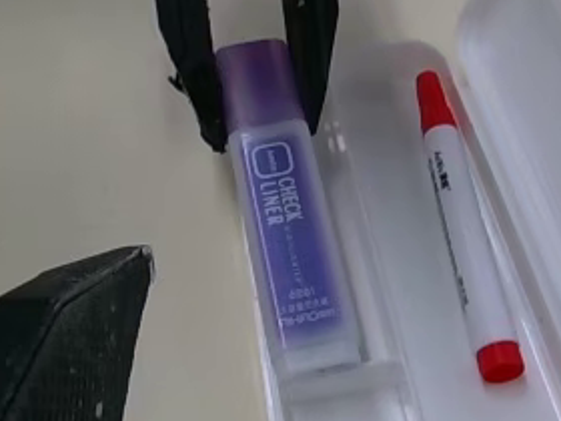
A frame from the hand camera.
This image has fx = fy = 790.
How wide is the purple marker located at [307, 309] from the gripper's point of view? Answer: The physical width of the purple marker located at [307, 309] comes out to 25mm.
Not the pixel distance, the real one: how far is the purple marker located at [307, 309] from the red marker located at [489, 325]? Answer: A straight line from the purple marker located at [307, 309] to the red marker located at [489, 325] would be 57mm long.
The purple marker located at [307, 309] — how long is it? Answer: Measured along its longest side, the purple marker located at [307, 309] is about 110mm.
